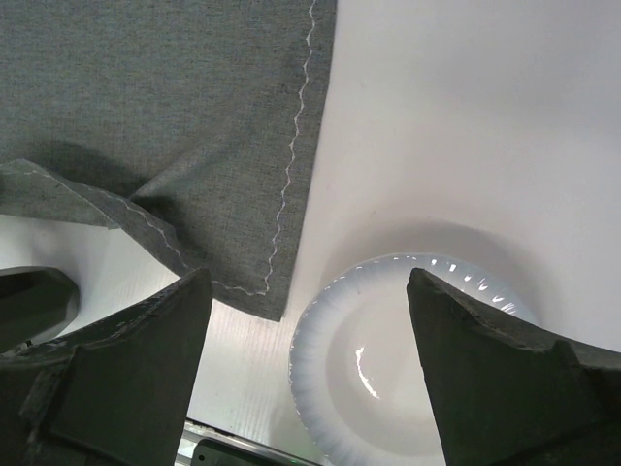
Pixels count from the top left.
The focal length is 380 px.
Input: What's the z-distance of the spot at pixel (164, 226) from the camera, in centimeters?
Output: About 34.5 cm.
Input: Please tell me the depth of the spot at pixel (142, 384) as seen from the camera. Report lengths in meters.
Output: About 0.088 m.
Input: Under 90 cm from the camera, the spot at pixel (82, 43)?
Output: Yes.
